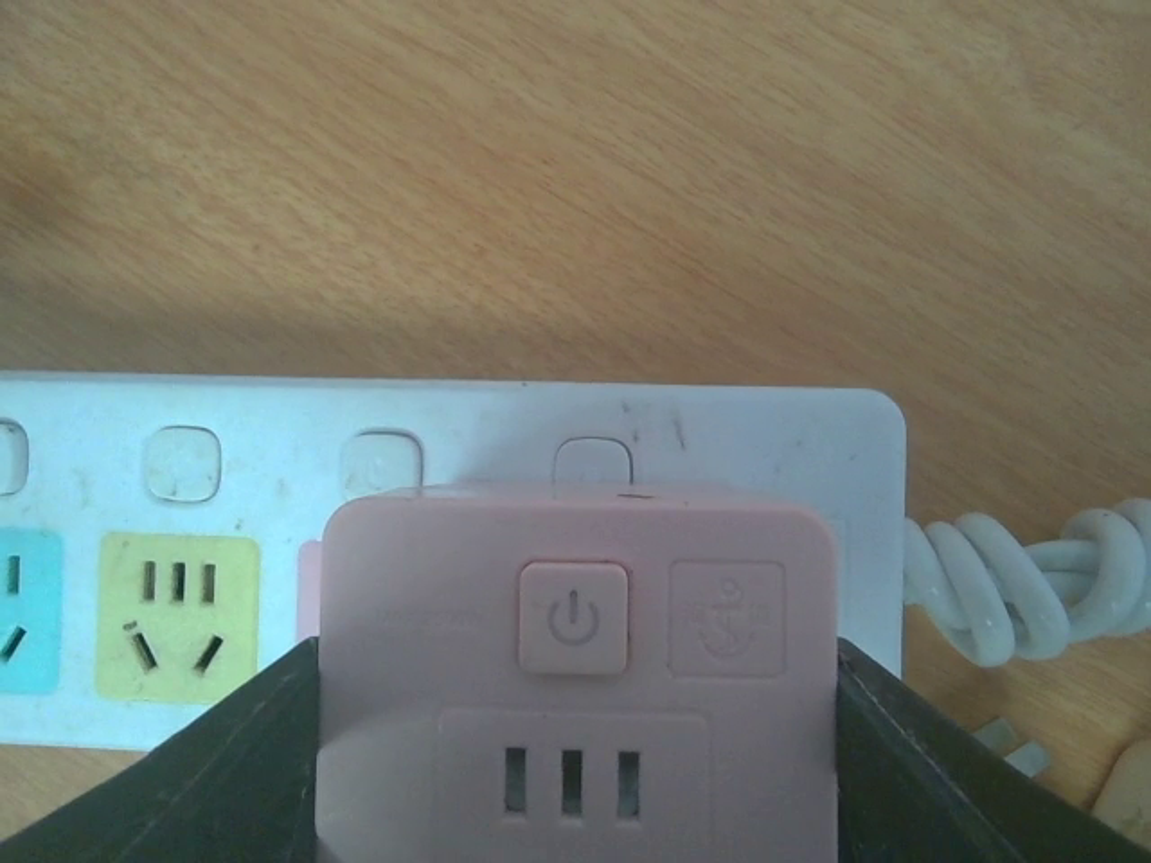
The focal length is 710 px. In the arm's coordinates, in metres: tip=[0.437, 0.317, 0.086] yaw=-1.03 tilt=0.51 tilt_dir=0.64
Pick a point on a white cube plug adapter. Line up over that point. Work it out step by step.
White cube plug adapter: pixel (569, 673)
Going straight down, the gripper lands at: (574, 676)
Gap right in the image ≈ 0.000 m
Gap up in the image ≈ 0.006 m
Image right, in the arm's axes = (cos(yaw), sin(yaw)) = (cos(-1.03), sin(-1.03)) = (0.515, -0.857)
Image up, in the arm's axes = (-sin(yaw), cos(yaw)) = (0.857, 0.515)
Move = gap right × image right + gap up × image up = 0.000 × (0.515, -0.857) + 0.006 × (0.857, 0.515) = (0.005, 0.003) m
Target = tip + move = (0.437, 0.317) + (0.005, 0.003) = (0.442, 0.320) m
Length of the move = √(0.005² + 0.003²) = 0.006 m
Lined up to begin with (within 0.02 m)? 0.006 < 0.02, so yes
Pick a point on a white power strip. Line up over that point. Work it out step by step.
White power strip: pixel (186, 489)
Going straight down, the gripper lands at: (574, 676)
Gap right in the image ≈ -0.081 m
Gap up in the image ≈ 0.024 m
Image right, in the arm's axes = (cos(yaw), sin(yaw)) = (cos(-1.03), sin(-1.03)) = (0.515, -0.857)
Image up, in the arm's axes = (-sin(yaw), cos(yaw)) = (0.857, 0.515)
Move = gap right × image right + gap up × image up = -0.081 × (0.515, -0.857) + 0.024 × (0.857, 0.515) = (-0.021, 0.082) m
Target = tip + move = (0.437, 0.317) + (-0.021, 0.082) = (0.416, 0.399) m
Length of the move = √((-0.021)² + 0.082²) = 0.085 m
Lined up to begin with (within 0.02 m)? 0.085 ≥ 0.02, so no
